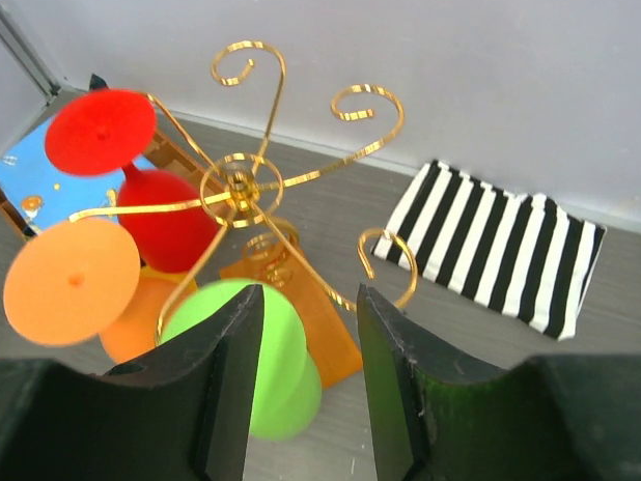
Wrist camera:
The range from the camera to pixel [316, 327] is 53.4 centimetres.
From the look of it, pixel [275, 152] is 69.8 centimetres from the camera.
The straight-line distance between pixel [168, 182] and pixel [127, 439] is 31.8 centimetres.
